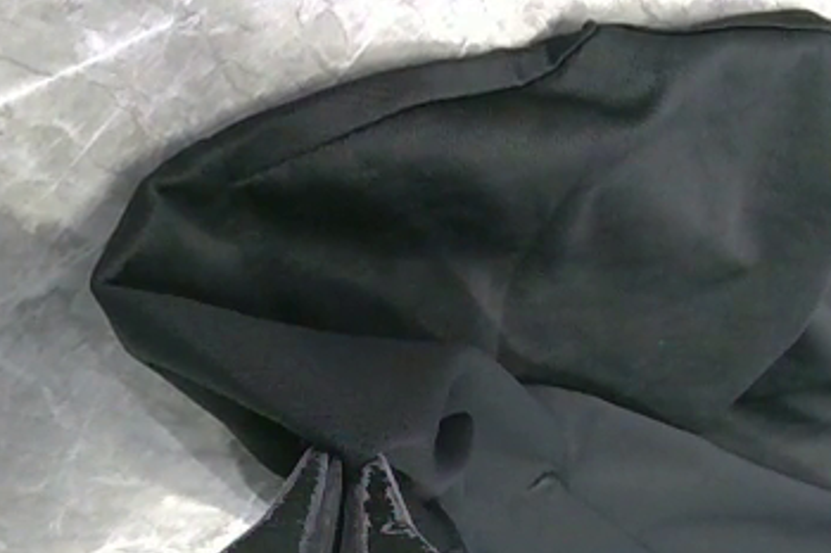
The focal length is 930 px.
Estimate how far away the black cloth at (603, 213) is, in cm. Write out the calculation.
Actual size ≈ 17.0 cm
Opposite edges: (462, 552), (681, 29)
Size in pixels = √((681 - 462)² + (552 - 29)²) = 567 px
Depth = focal length · actual size / size in pixels = 930 · 17.0 / 567 = 27.9 cm
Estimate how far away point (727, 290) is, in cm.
29.4
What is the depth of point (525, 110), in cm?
22.7
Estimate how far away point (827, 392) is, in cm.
36.3
